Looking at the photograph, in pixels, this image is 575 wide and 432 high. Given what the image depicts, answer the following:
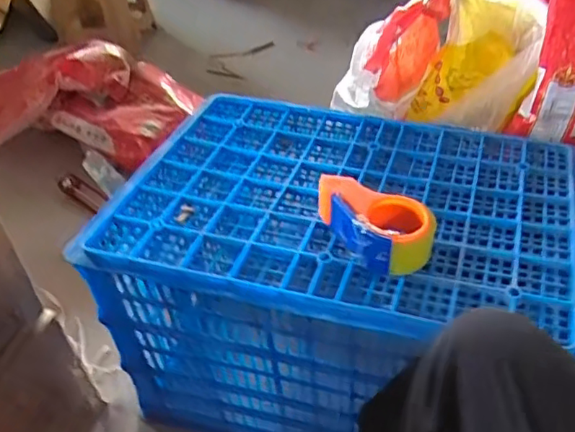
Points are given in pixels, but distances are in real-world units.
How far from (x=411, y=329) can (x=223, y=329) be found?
272mm

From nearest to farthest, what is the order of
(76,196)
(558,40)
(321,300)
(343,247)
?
(321,300), (343,247), (558,40), (76,196)

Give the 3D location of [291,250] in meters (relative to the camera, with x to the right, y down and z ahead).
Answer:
(0.006, 0.046, 0.735)

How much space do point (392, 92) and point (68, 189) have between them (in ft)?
2.97

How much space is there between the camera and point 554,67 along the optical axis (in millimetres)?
878

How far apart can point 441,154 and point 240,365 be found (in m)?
0.46

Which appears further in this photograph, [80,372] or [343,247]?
[80,372]

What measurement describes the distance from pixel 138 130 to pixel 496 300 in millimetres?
1134

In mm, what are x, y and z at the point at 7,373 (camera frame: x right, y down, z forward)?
(-377, 216, 794)

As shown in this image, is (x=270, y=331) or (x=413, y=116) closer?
(x=270, y=331)

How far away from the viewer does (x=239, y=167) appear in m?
0.91

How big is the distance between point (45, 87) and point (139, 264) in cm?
113.5

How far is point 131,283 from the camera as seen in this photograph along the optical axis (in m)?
0.76

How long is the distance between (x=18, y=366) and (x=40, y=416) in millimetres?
99

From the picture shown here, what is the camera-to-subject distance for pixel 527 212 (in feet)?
2.54

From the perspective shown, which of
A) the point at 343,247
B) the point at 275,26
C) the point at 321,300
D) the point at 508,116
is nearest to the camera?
the point at 321,300

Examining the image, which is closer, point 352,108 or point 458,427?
point 458,427

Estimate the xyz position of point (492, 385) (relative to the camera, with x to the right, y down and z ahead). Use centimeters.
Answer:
(18.1, 15.0, 46.6)

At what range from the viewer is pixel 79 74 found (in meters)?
1.62

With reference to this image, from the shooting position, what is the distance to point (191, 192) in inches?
33.36

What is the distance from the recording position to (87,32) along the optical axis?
2.22m

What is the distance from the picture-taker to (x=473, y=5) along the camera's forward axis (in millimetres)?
1215

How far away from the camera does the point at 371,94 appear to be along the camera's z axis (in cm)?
105.6
